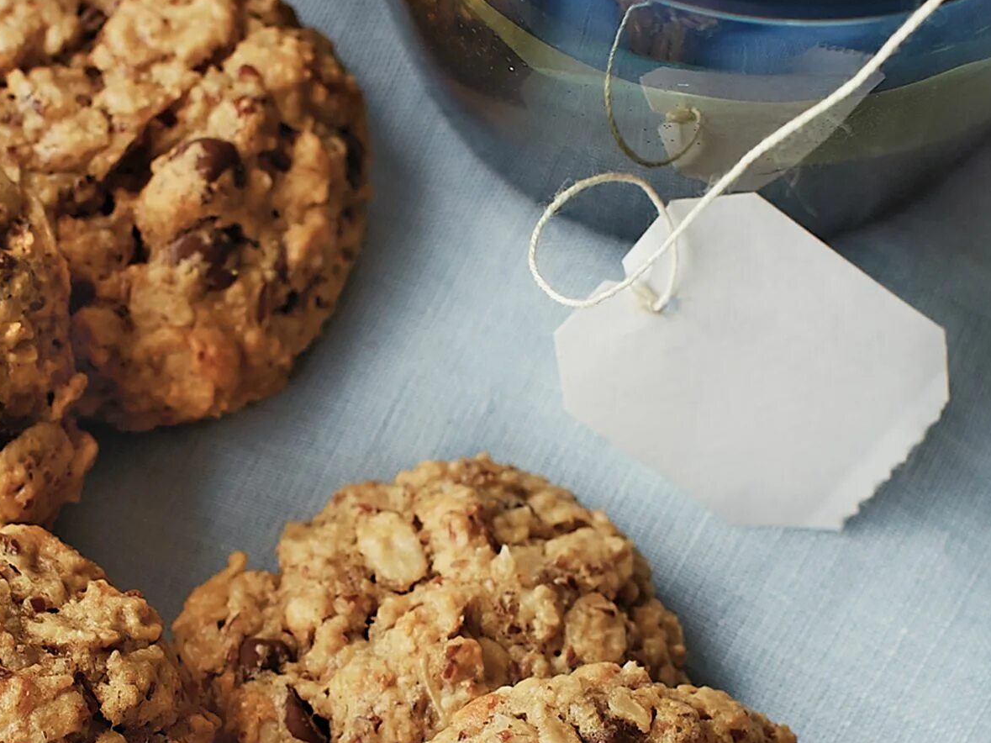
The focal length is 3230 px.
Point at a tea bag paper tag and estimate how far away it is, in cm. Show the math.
Position in the image: (759, 372)
Opposite edges: (562, 328), (939, 413)
Apparent span = √((939 − 562)² + (413 − 328)²) = 386 px
True span ≈ 4.5 cm
Distance = focal length × true span ÷ apparent span = 3230 × 4.5 ÷ 386 = 37.7 cm
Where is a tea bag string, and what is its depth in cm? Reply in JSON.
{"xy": [732, 171], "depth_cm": 34.8}
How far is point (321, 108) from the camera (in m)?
0.397
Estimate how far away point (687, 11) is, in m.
0.330
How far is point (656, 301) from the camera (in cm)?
36.6
